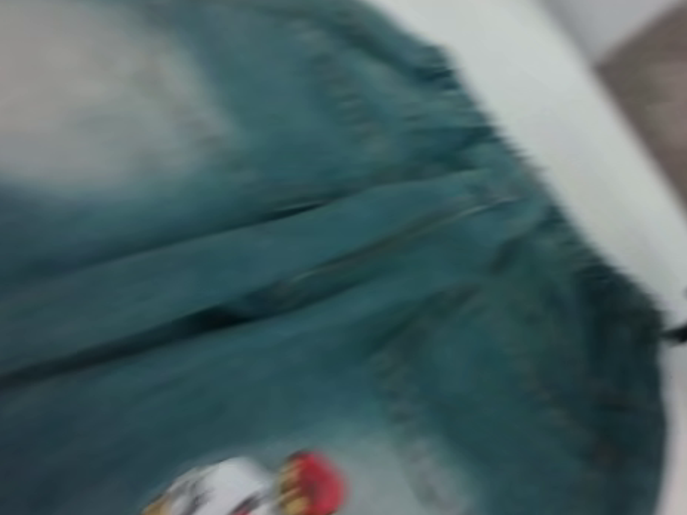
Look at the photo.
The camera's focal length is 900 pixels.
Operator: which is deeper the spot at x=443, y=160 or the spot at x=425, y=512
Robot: The spot at x=443, y=160
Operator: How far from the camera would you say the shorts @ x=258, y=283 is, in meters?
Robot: About 0.319 meters
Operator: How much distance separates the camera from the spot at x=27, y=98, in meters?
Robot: About 0.318 meters
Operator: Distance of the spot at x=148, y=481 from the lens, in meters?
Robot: About 0.269 meters
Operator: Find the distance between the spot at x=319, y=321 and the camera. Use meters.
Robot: About 0.348 meters
